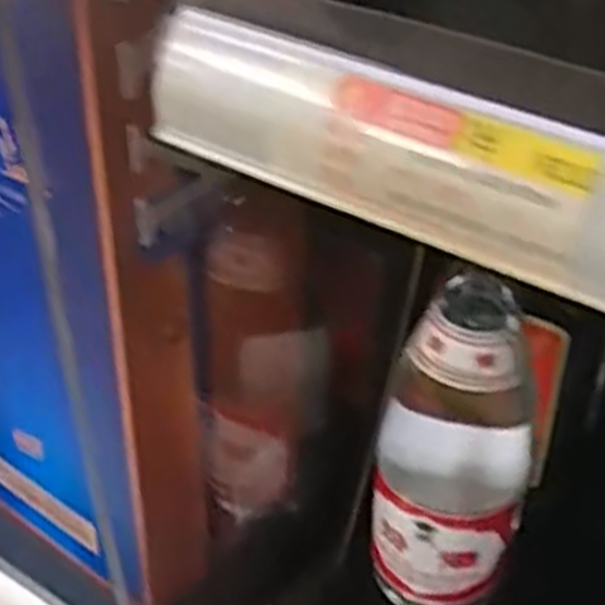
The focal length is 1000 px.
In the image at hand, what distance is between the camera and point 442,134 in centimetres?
21.3

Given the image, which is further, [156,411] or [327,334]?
[327,334]

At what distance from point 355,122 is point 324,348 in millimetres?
317

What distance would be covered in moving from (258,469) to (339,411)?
0.07 metres

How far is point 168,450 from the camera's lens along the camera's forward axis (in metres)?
0.43

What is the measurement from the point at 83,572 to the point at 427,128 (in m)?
0.36

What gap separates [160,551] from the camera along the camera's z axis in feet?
1.51

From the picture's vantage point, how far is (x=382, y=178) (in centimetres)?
22.1

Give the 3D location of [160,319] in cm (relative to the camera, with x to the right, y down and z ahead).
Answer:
(-5.5, 0.7, 39.6)

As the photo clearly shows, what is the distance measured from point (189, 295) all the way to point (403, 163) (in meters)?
0.20

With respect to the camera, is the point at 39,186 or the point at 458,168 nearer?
the point at 458,168

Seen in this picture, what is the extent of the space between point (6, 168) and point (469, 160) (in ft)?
0.72

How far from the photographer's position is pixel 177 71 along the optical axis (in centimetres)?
24.7

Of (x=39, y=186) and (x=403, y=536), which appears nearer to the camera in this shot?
(x=39, y=186)

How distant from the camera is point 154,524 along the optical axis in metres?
0.45

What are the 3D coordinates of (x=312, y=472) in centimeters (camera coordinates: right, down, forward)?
(0.6, 9.4, 55.7)

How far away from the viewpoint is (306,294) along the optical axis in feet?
1.67

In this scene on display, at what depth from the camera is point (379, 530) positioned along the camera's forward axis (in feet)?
1.57

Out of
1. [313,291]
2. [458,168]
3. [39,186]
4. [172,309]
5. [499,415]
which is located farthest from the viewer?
[313,291]

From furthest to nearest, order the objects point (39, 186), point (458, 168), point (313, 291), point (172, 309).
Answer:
point (313, 291), point (172, 309), point (39, 186), point (458, 168)

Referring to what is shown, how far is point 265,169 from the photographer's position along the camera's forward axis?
0.779 feet

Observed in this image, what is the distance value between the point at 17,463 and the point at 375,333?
0.626ft

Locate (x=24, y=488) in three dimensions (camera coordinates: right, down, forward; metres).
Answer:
(-0.137, 0.092, 0.510)
